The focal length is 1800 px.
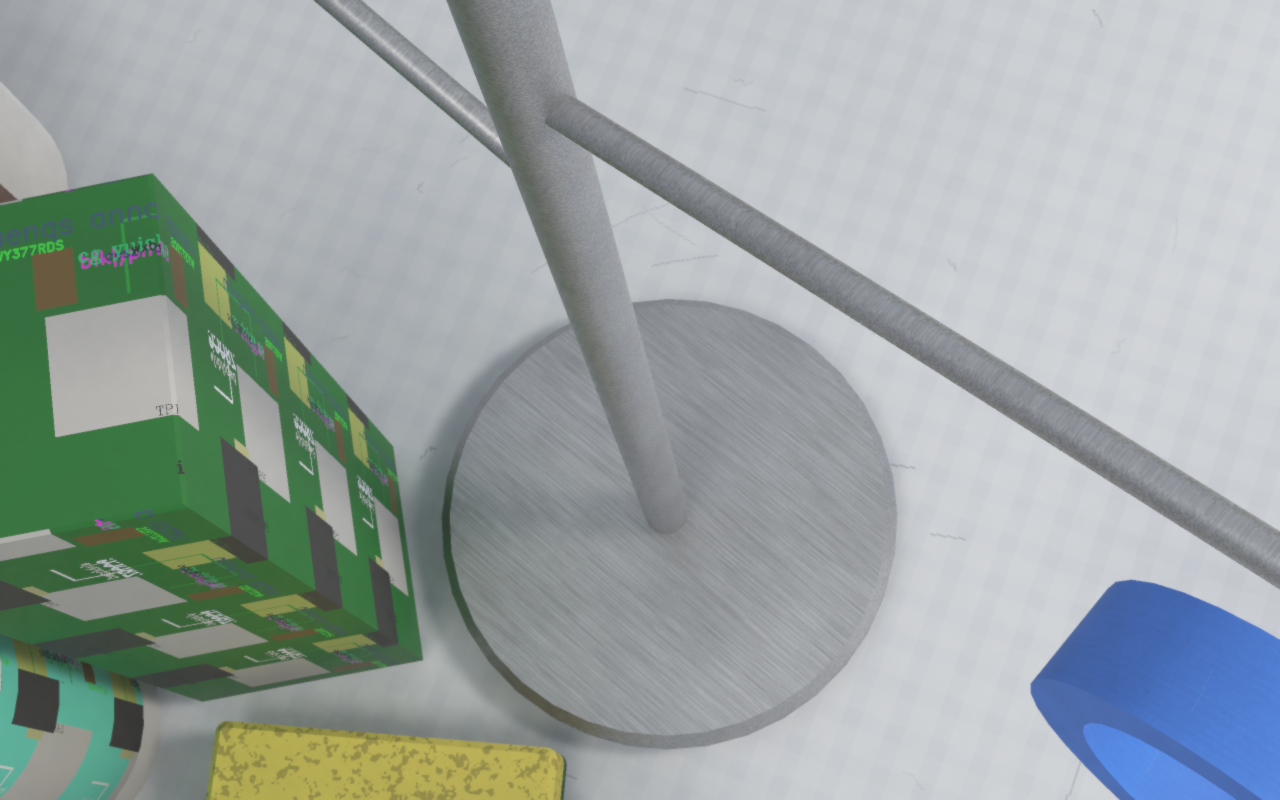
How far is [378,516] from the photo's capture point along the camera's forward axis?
1.655 ft

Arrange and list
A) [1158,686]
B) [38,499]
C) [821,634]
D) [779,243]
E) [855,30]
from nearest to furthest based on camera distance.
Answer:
[779,243]
[1158,686]
[38,499]
[821,634]
[855,30]

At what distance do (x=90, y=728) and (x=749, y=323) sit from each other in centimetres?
21.9

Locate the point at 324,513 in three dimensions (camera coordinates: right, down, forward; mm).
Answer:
(-77, 28, 436)

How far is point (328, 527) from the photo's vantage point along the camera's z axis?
1.435 ft

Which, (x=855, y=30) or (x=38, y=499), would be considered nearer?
(x=38, y=499)

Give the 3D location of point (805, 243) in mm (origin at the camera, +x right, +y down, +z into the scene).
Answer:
(21, -19, 223)

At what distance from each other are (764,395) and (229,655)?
171 millimetres

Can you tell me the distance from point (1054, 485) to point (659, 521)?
120 millimetres

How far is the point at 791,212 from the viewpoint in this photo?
0.561 meters

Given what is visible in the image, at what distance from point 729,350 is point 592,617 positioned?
0.293ft

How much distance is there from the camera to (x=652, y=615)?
1.694 feet

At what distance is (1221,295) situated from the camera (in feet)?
1.779

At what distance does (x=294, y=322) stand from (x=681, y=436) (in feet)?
0.428

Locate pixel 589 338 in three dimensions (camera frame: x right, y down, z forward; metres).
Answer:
(-0.010, -0.012, 0.341)

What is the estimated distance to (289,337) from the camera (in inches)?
17.11

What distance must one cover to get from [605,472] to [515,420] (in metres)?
0.032

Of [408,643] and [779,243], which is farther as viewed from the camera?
[408,643]

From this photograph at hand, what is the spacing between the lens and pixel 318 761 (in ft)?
1.645

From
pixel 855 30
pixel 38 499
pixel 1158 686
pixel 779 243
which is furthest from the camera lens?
pixel 855 30

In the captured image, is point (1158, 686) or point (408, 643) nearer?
point (1158, 686)

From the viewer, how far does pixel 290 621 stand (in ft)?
1.447

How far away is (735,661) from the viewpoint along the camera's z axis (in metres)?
0.511
